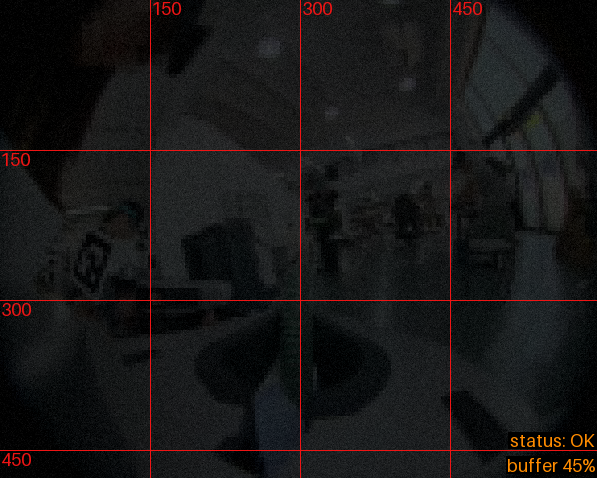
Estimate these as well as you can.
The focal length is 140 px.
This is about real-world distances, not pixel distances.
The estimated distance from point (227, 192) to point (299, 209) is 8.6 feet.
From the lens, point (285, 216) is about 13.0 feet away.
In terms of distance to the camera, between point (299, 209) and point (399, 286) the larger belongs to point (299, 209).
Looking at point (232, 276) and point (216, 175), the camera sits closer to point (232, 276).
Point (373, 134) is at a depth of 15.2 feet.
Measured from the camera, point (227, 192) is 8.0 feet away.
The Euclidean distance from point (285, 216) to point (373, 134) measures 17.0 feet.
